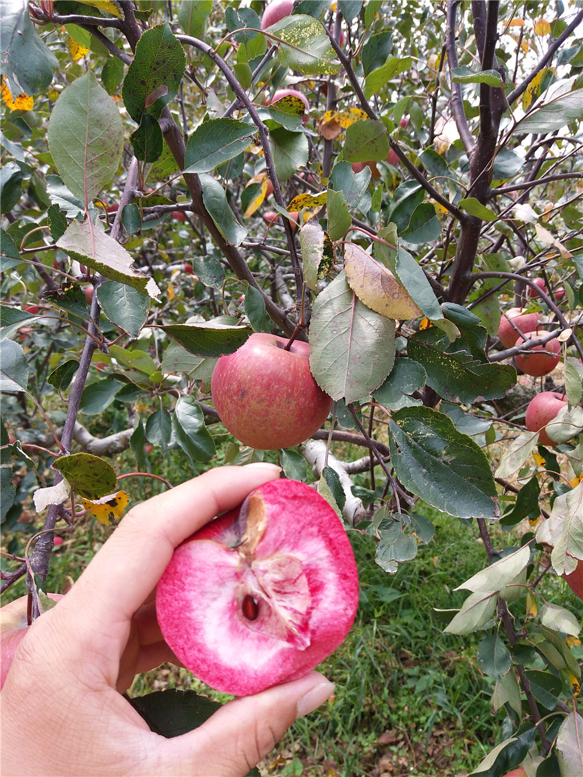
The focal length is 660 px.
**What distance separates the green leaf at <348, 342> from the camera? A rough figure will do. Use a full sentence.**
The green leaf at <348, 342> sits 41 centimeters from the camera.

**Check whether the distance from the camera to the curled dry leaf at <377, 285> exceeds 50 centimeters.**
nope

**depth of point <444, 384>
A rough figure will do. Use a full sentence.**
Measured from the camera, point <444, 384> is 46 centimeters away.

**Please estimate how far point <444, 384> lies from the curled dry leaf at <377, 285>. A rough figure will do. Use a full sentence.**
Going straight from point <444, 384> to the curled dry leaf at <377, 285> covers 10 centimeters.

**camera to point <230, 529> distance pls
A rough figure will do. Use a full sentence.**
In camera coordinates, point <230, 529> has a depth of 45 centimeters.

